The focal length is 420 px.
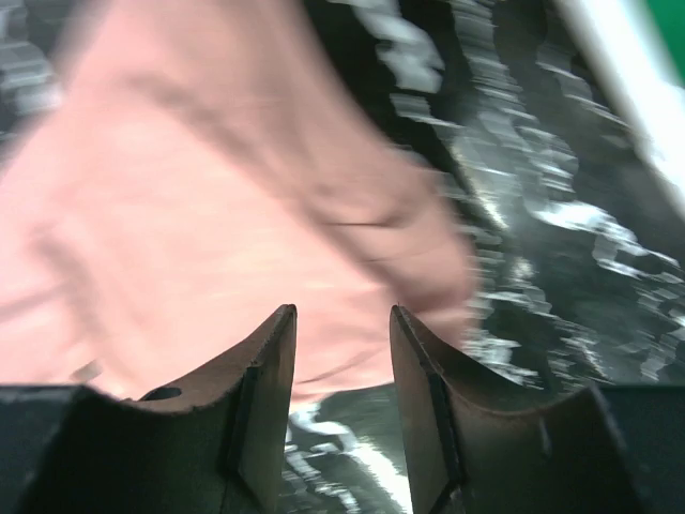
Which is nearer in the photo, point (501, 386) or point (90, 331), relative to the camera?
point (501, 386)

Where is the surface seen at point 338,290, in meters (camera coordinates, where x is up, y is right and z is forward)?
(-0.018, -0.005, 0.257)

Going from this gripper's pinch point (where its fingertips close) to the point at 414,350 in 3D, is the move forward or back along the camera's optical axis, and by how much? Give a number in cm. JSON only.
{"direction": "back", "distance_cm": 4.5}

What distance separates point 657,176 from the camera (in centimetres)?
20.7

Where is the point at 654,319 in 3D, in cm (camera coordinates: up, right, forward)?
(-3.3, 17.8, 23.9)

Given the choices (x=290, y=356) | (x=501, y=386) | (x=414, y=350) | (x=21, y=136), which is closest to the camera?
(x=501, y=386)

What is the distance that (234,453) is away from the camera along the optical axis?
0.072 meters

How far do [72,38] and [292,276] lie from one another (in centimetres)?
17.7

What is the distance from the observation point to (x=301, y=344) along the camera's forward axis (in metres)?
0.278

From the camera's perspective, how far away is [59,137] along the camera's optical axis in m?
0.242

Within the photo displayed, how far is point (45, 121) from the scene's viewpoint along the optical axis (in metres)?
0.243

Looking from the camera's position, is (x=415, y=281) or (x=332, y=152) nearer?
(x=332, y=152)

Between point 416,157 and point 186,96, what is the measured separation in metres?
0.127

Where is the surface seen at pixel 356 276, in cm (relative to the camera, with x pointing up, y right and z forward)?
(-0.9, 0.6, 25.1)

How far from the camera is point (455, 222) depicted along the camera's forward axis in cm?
23.3

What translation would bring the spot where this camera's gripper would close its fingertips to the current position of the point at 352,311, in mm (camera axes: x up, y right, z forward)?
(-11, 5, 113)

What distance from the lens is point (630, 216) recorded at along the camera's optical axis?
0.217 meters

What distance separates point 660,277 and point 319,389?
0.712 feet

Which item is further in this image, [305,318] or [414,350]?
[305,318]

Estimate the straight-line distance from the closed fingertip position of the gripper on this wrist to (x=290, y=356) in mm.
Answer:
23

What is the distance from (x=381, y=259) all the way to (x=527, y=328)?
0.099 metres

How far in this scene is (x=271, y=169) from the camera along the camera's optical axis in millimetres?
232

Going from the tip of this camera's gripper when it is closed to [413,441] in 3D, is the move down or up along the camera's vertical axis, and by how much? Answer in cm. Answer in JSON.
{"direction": "down", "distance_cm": 2.7}

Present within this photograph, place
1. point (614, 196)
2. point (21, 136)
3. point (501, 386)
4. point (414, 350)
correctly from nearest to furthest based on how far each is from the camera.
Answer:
1. point (501, 386)
2. point (414, 350)
3. point (614, 196)
4. point (21, 136)

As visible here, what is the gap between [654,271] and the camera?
227mm

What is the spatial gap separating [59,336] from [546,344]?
0.339m

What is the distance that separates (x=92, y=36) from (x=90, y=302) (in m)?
0.166
